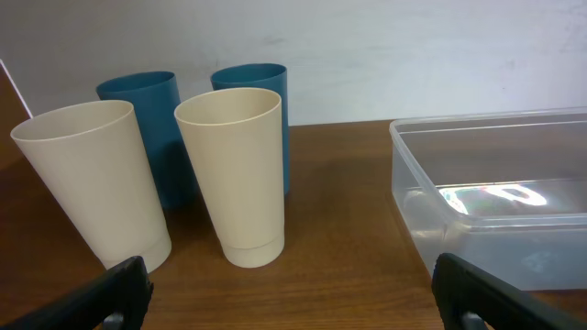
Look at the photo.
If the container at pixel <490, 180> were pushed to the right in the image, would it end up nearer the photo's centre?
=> no
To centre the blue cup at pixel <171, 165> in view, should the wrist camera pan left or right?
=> left
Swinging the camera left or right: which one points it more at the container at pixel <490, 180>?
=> right
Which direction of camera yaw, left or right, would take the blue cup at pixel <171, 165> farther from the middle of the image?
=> right
